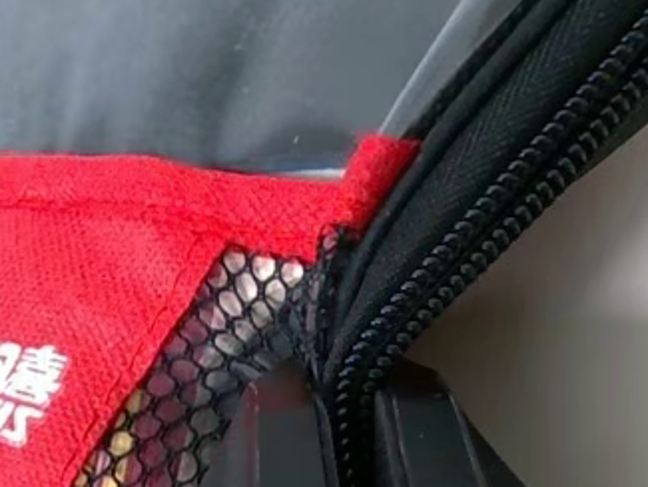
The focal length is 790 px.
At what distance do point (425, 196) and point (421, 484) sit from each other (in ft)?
0.096

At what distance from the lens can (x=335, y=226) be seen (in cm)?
8.9

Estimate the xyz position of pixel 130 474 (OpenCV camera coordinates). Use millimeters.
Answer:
(-25, 30, 98)

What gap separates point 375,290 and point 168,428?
1.39 inches

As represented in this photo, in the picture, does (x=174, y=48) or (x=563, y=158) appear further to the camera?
(x=174, y=48)

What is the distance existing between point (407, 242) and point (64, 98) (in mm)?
77

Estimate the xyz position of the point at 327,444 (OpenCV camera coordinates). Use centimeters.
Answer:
(0.0, 1.9, 7.2)

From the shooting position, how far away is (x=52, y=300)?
0.115m

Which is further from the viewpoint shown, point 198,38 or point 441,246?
point 198,38

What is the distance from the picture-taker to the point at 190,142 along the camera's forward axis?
11.8 centimetres

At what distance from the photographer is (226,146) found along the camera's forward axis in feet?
0.376

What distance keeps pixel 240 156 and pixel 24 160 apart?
0.042 m

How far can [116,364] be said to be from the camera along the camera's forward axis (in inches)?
4.13

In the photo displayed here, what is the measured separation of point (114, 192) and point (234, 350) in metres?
0.036

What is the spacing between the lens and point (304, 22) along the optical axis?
0.115 meters

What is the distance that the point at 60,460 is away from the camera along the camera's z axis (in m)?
0.104

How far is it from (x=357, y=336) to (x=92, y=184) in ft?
0.191

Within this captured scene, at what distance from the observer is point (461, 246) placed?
0.082 meters

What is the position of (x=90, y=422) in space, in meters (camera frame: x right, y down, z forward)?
(-0.032, 0.024, 0.103)

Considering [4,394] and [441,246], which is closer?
[441,246]

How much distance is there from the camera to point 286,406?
7.8cm
